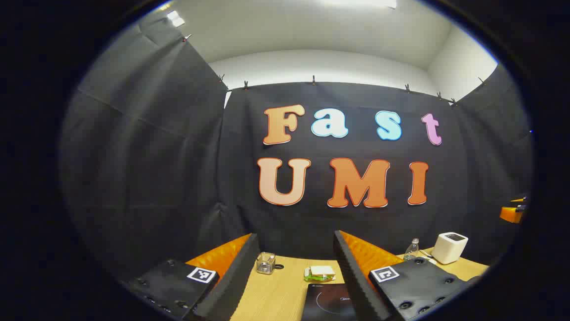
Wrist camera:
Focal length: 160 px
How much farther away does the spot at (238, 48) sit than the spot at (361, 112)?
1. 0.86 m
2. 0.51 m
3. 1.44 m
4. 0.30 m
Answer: 3.
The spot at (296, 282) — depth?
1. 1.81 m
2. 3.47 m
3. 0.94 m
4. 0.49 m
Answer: 4.
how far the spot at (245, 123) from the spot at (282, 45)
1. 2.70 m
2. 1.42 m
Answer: 1.
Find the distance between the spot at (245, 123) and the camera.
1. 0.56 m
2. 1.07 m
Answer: 2.
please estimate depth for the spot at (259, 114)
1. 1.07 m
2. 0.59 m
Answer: 1.
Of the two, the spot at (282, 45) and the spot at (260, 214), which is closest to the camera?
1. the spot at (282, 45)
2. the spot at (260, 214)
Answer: 2.
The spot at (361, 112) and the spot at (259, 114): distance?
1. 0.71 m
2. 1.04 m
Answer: 1.
